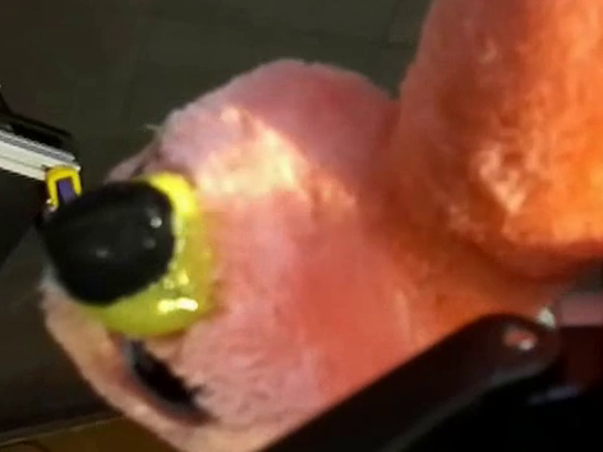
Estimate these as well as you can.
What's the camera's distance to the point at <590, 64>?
It's 130 mm away.
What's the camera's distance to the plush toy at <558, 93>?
It's 133 mm away.
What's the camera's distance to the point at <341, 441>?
It's 102 mm away.
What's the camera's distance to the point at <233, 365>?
It's 170 mm away.
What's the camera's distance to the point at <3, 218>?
It's 980 mm away.
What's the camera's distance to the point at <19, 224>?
It's 992 mm away.
